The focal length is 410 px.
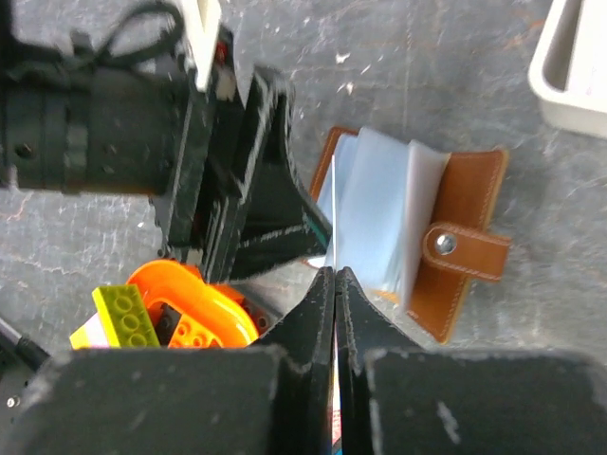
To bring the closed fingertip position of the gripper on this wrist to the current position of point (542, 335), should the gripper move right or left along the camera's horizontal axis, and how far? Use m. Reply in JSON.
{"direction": "right", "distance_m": 0.132}

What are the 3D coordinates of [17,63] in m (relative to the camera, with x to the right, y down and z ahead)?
(-0.098, -0.056, 0.149)

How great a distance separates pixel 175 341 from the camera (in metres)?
0.318

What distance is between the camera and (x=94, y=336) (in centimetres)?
31.1

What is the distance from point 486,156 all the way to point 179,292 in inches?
9.40

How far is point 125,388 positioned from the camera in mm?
34

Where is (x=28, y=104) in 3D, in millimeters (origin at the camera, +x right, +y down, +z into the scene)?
(-96, -43, 153)

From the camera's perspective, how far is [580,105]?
18.4 cm

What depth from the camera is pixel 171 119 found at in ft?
0.570

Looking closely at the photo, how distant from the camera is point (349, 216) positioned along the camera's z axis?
275mm

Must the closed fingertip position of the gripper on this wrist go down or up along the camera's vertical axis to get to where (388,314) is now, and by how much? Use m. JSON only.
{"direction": "down", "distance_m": 0.042}

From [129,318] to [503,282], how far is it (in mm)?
266

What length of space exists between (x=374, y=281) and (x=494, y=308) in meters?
0.078

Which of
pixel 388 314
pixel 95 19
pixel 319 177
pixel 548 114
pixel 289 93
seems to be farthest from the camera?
pixel 95 19

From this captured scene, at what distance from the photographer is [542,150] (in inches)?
9.49

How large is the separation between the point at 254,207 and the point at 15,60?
10.2cm

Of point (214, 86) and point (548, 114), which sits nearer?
point (214, 86)

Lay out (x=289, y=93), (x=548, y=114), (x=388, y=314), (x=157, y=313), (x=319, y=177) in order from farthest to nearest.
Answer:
(x=157, y=313) → (x=319, y=177) → (x=388, y=314) → (x=548, y=114) → (x=289, y=93)

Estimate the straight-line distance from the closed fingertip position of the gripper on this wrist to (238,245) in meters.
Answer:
0.056

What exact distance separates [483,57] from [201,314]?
26.8cm

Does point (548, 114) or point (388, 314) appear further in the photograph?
point (388, 314)

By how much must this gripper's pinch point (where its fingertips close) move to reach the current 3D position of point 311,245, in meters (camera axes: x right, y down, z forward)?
(-0.007, -0.007, 0.085)

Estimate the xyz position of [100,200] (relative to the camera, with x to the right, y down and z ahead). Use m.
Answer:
(-0.192, -0.026, 0.408)

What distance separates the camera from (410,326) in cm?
27.0

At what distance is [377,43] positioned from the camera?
294mm

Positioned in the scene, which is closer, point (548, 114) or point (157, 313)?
point (548, 114)

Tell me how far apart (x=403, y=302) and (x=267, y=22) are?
9.76 inches
